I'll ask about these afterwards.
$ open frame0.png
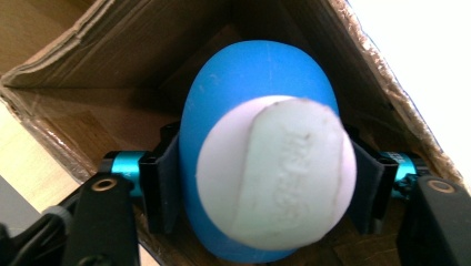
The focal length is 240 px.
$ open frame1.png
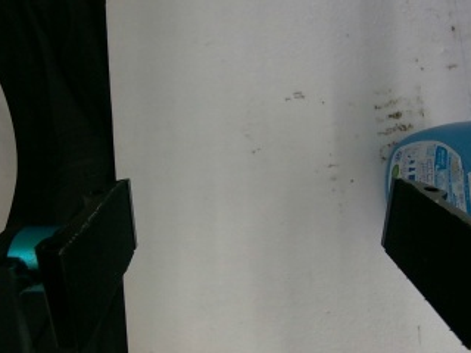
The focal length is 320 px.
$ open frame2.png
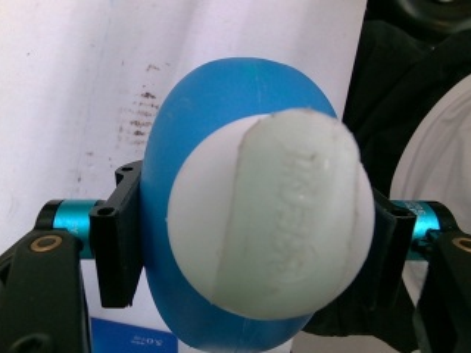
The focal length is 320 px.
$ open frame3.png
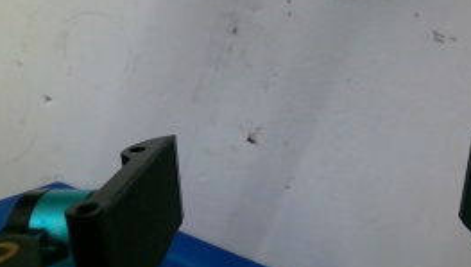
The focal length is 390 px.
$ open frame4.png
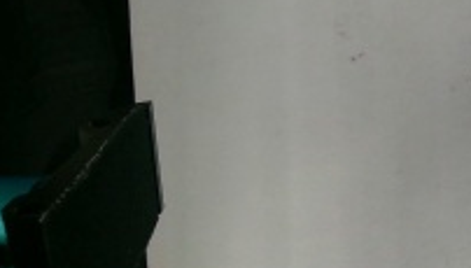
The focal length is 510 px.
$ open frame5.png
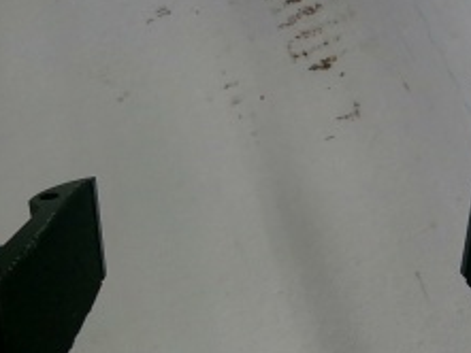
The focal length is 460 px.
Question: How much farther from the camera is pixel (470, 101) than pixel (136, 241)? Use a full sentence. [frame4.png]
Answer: Relative to the camera, pixel (470, 101) is deeper than pixel (136, 241) by 0.154 m.

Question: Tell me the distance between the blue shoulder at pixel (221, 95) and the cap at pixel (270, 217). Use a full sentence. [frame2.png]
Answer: Going straight from the blue shoulder at pixel (221, 95) to the cap at pixel (270, 217) covers 0.037 m.

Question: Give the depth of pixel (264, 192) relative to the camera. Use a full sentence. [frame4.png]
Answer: The distance between the lens and pixel (264, 192) is 0.273 m.

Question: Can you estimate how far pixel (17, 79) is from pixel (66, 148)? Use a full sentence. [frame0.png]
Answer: The distance of pixel (66, 148) from pixel (17, 79) is about 0.024 m.

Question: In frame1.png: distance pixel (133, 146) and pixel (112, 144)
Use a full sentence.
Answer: Measured in 3D, the distance from pixel (133, 146) to pixel (112, 144) is 0.022 m.

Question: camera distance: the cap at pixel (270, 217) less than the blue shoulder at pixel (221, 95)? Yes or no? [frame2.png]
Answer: Yes.

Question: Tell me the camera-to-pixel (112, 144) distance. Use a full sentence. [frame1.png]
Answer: Pixel (112, 144) sits 0.287 m from the camera.

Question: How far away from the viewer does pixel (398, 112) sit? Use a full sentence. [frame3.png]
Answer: The range from the camera to pixel (398, 112) is 0.257 m.

